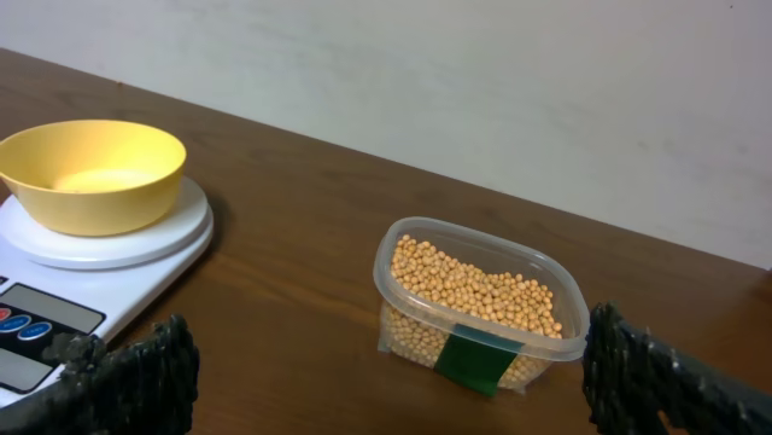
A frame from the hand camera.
To get rid of the part of the scale at <81, 283> with a single half-width crop, which side should I cut away, right or left? -> left
A vertical line starts at the photo's centre and slides sideways. To reach a side edge without ever crossing the scale at <81, 283>, which way should it slide, left or right? -> right
